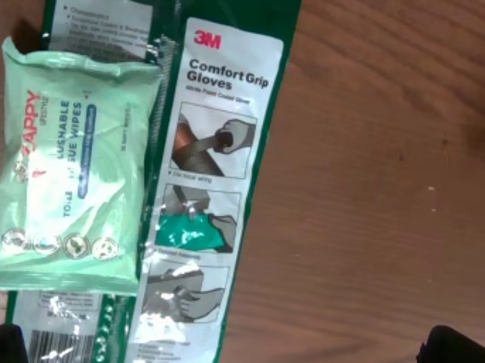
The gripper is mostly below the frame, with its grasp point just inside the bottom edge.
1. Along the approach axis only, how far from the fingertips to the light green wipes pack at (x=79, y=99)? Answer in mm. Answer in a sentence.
Looking down the gripper's axis, the fingertips are behind the light green wipes pack at (x=79, y=99) by 150 millimetres.
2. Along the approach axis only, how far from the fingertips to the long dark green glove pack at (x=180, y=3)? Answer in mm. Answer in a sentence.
Looking down the gripper's axis, the fingertips are behind the long dark green glove pack at (x=180, y=3) by 199 millimetres.
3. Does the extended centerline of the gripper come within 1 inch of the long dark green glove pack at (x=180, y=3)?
nope
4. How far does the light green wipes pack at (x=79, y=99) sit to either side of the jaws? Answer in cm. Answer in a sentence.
The lateral move that lines the hand up with the light green wipes pack at (x=79, y=99) is 6.9 centimetres to the left.
